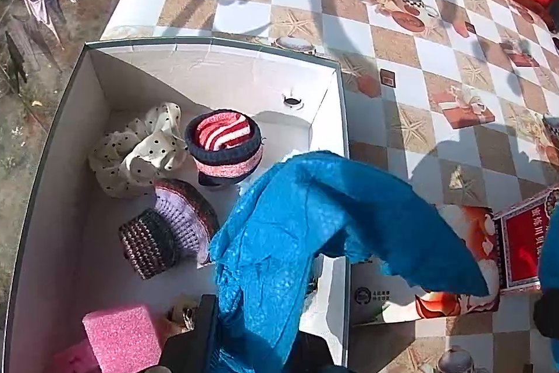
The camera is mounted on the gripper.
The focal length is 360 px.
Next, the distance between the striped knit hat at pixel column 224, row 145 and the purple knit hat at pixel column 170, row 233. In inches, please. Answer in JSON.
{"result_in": 3}
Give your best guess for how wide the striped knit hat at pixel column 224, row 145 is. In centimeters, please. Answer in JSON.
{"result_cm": 5}
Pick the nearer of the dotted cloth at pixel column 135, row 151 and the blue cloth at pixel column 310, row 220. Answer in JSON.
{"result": "blue cloth"}
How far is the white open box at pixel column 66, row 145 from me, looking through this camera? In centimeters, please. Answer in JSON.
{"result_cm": 24}
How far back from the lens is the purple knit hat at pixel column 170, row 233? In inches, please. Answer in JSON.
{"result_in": 10}
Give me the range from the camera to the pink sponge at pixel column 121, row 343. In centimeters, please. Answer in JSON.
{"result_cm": 21}
